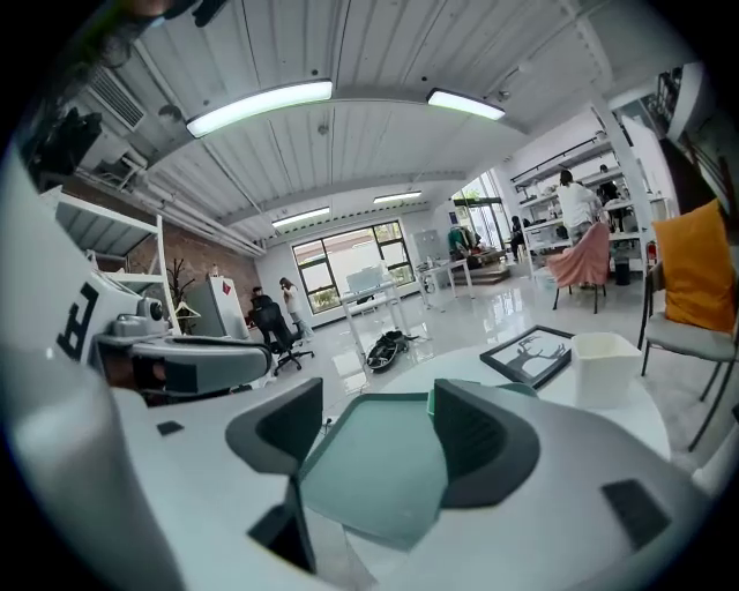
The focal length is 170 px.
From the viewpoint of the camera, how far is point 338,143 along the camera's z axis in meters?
1.99

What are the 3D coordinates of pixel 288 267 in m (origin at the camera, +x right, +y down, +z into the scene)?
(-2.239, -0.688, 4.244)

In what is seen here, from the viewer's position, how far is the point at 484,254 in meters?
4.61

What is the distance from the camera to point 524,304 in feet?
6.47

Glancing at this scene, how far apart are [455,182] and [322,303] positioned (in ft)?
15.55

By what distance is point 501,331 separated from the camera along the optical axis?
5.337ft

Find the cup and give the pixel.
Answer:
(431,398)

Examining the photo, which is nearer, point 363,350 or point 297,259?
point 363,350

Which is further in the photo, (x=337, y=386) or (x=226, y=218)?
(x=226, y=218)

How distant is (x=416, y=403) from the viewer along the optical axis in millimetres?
297

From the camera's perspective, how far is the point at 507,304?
2.22 meters

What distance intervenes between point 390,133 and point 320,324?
4355mm

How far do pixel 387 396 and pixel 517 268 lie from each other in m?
4.46

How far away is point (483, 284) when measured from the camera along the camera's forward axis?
147.37 inches

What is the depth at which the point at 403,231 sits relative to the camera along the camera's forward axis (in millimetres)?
4700

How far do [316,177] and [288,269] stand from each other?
2.49 metres

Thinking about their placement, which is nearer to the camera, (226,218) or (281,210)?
(226,218)

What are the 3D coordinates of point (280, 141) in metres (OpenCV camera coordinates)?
(-1.157, -1.874, 1.582)
